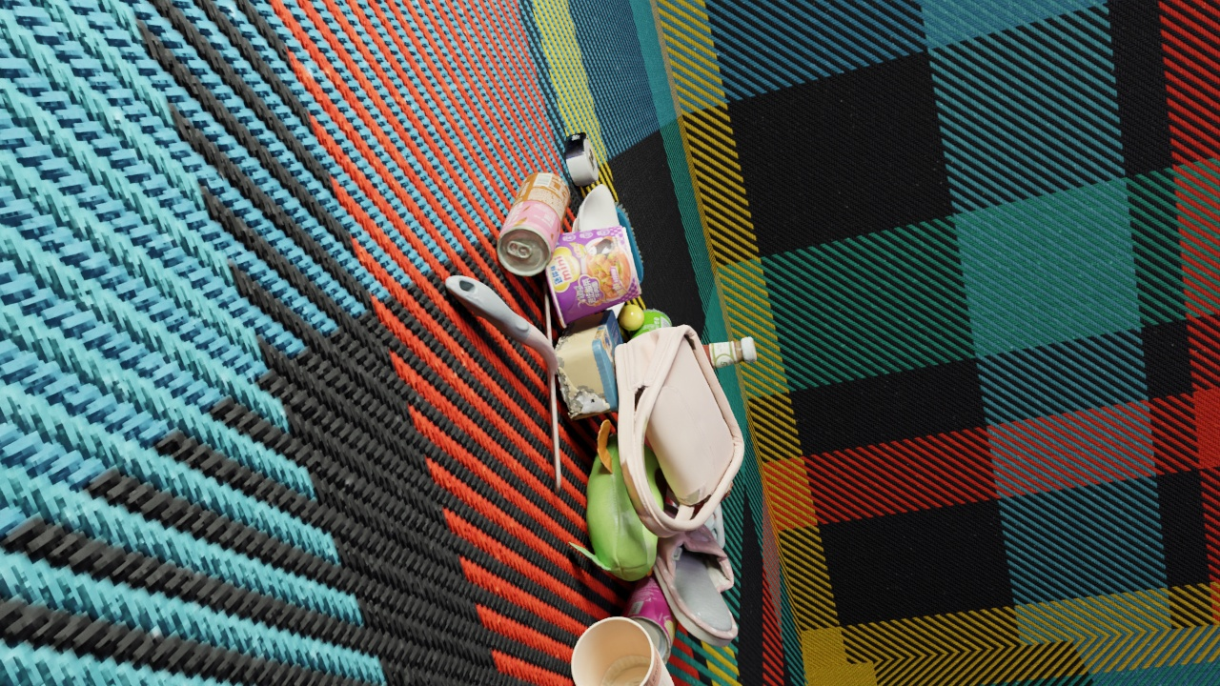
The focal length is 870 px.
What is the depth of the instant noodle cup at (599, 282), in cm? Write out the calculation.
Edge pixels: (579, 231), (602, 311)
Physical size ≈ 9.6 cm
Apparent size = √((602 − 579)² + (311 − 231)²) = 83 px
Depth = focal length × physical size / apparent size = 870 × 9.6 / 83 = 100.6 cm
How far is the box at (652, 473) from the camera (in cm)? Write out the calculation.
Edge pixels: (603, 421), (676, 516)
Physical size ≈ 16.0 cm
Apparent size = √((676 − 603)² + (516 − 421)²) = 120 px
Depth = focal length × physical size / apparent size = 870 × 16.0 / 120 = 116.0 cm
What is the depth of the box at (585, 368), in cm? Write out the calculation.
Edge pixels: (588, 316), (590, 416)
Physical size ≈ 11.8 cm
Apparent size = √((590 − 588)² + (416 − 316)²) = 100 px
Depth = focal length × physical size / apparent size = 870 × 11.8 / 100 = 102.7 cm
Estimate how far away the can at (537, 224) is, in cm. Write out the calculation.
Edge pixels: (553, 173), (514, 274)
Physical size ≈ 11.4 cm
Apparent size = √((553 − 514)² + (274 − 173)²) = 108 px
Depth = focal length × physical size / apparent size = 870 × 11.4 / 108 = 91.8 cm
